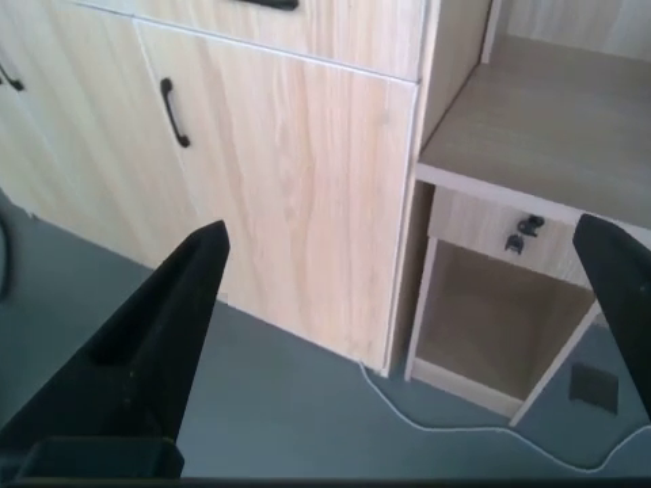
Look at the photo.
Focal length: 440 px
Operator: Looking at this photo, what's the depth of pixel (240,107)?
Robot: 68.1 centimeters
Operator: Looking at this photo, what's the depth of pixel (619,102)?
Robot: 67.5 centimeters
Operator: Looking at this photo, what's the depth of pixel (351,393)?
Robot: 107.3 centimeters
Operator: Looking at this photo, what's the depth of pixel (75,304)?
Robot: 124.9 centimeters
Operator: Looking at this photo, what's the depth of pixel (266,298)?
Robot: 105.5 centimeters
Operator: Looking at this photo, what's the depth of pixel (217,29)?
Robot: 60.6 centimeters
